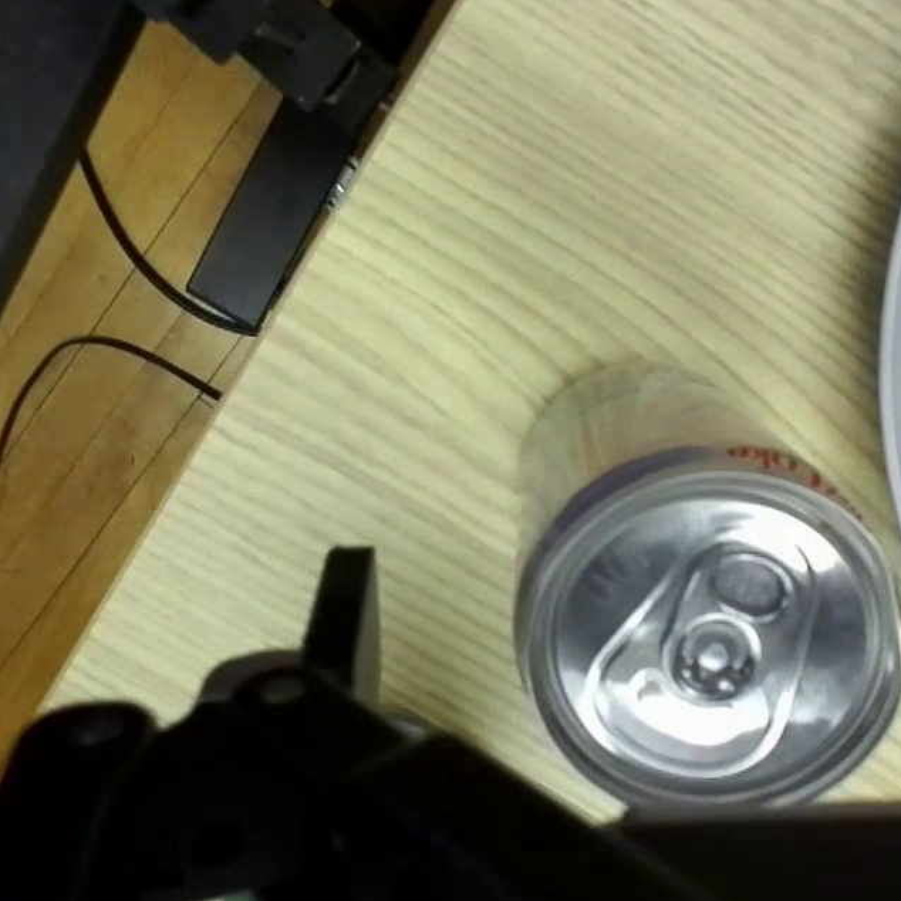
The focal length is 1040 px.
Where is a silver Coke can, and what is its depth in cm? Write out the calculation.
Position in the image: (709, 616)
Edges: (518, 585), (893, 585)
Apparent size = 893 - 518 = 375 px
Physical size: about 5.3 cm
Depth = focal length * physical size / apparent size = 1040 * 5.3 / 375 = 14.7 cm
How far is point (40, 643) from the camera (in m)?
1.094
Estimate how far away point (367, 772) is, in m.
0.095
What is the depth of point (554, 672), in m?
0.154
